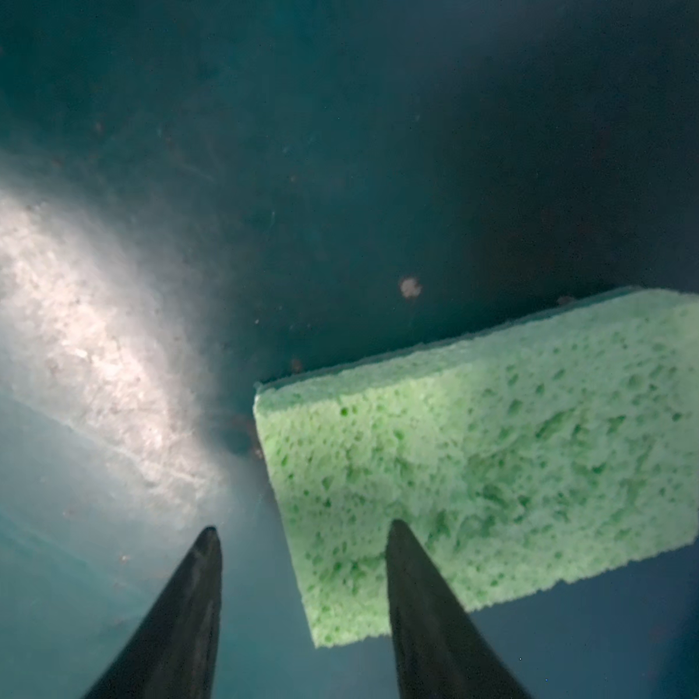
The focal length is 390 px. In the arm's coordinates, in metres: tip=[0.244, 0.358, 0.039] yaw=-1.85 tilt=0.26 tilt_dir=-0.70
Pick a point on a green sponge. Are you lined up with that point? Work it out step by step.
Green sponge: at (521, 447)
Where the gripper would land: (288, 530)
Error right in the image ≈ 0.059 m
Error up in the image ≈ 0.019 m
Image right, in the arm's axes = (cos(yaw), sin(yaw)) = (cos(-1.85), sin(-1.85)) = (-0.276, -0.961)
Image up, in the arm's axes = (-sin(yaw), cos(yaw)) = (0.961, -0.276)
Move = error right · image right + error up · image up = 0.059 · (-0.276, -0.961) + 0.019 · (0.961, -0.276) = (0.002, -0.062) m
Goal = tip + move = (0.244, 0.358) + (0.002, -0.062) = (0.246, 0.296) m
Length of the move = √(0.002² + (-0.062)²) = 0.062 m
Lined up (within 0.02 m)? 0.062 ≥ 0.02, so no
